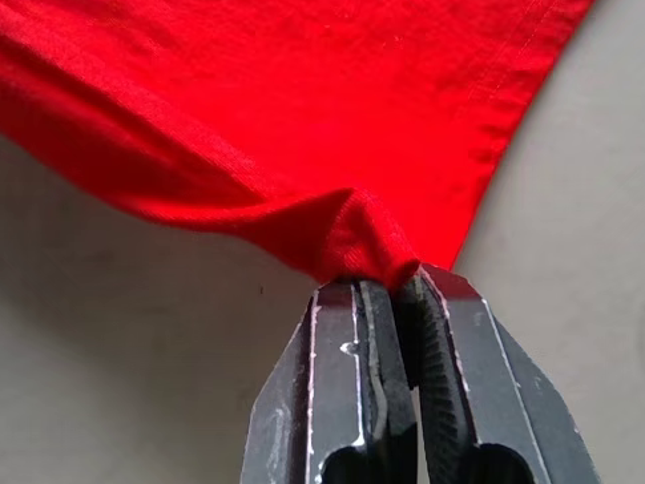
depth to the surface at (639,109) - 16.8 cm
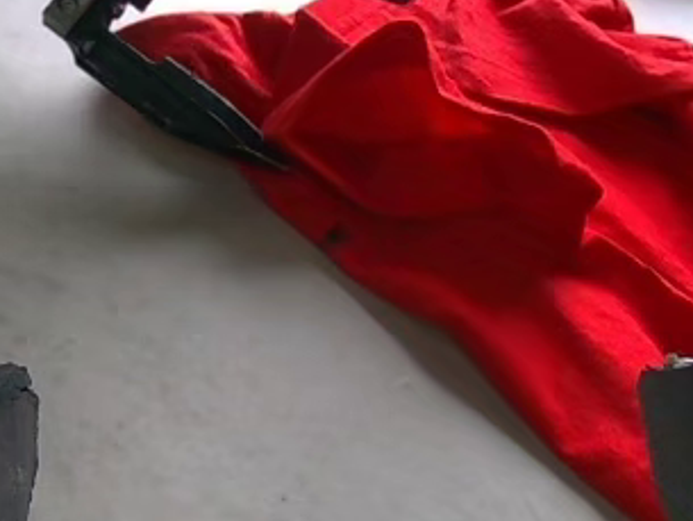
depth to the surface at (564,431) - 23.9 cm
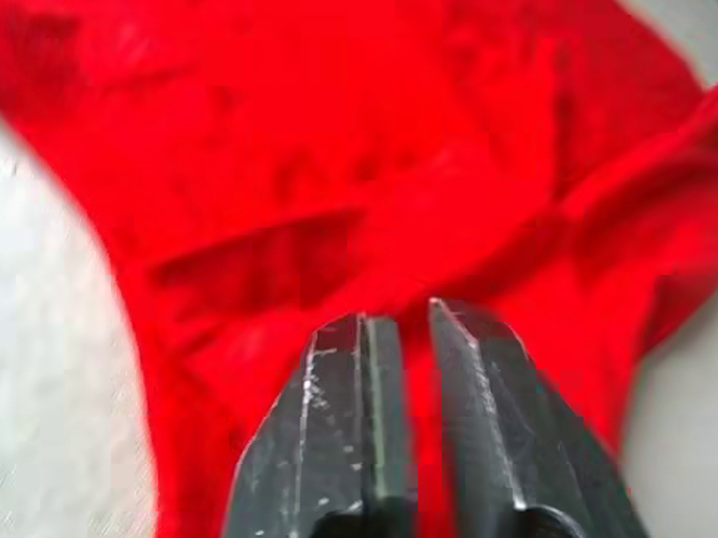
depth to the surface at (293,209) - 15.7 cm
